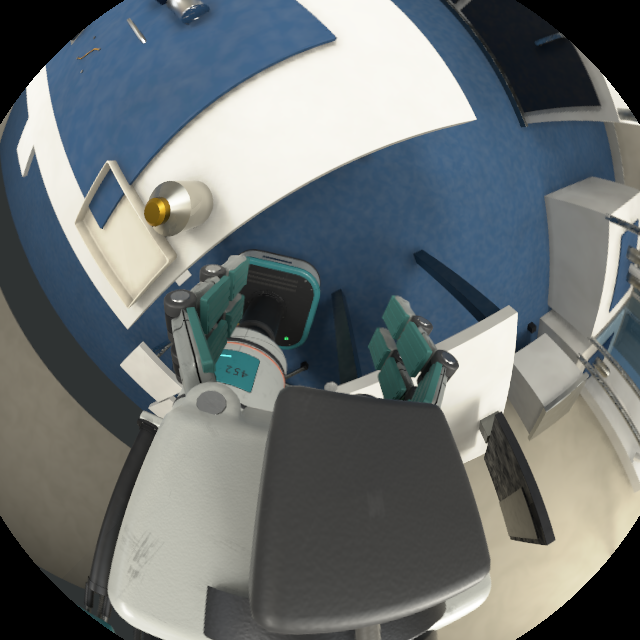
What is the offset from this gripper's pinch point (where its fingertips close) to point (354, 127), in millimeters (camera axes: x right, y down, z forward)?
(58, -300, 114)

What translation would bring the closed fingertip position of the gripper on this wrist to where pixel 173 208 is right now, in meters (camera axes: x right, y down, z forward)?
(-0.201, -0.151, 0.093)

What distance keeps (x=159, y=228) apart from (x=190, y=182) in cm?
8.8

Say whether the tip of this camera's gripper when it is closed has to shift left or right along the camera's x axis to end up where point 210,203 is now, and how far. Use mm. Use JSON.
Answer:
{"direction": "left", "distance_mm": 182}

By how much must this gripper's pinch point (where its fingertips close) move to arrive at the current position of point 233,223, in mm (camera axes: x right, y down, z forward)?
(-147, -163, 199)

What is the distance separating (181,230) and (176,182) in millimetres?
75

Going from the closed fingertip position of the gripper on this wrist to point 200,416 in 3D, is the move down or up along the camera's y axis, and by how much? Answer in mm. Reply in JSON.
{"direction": "down", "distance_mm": 27}

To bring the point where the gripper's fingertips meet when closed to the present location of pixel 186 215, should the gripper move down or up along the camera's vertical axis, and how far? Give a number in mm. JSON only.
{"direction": "up", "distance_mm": 146}

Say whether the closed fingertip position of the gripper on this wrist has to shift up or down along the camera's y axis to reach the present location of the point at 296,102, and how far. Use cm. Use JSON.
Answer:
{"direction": "up", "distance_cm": 34.0}

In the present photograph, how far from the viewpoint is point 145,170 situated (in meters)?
0.273

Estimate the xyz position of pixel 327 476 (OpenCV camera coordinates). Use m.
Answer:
(0.001, 0.018, 0.022)

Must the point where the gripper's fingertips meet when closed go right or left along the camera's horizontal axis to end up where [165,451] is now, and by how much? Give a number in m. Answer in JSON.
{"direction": "left", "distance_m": 0.028}

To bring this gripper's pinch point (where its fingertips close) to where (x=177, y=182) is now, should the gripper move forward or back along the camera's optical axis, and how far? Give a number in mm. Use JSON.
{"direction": "forward", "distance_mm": 88}

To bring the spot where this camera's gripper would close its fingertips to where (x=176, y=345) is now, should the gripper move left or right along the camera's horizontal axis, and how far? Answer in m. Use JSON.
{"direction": "left", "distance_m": 0.046}

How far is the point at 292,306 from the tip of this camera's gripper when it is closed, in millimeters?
912

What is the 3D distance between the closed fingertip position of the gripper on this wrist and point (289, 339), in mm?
1020

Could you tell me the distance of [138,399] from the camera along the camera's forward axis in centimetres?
189.7

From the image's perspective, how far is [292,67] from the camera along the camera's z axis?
197 mm

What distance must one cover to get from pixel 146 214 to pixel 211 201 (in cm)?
12.4

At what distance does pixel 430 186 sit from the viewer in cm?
90.6
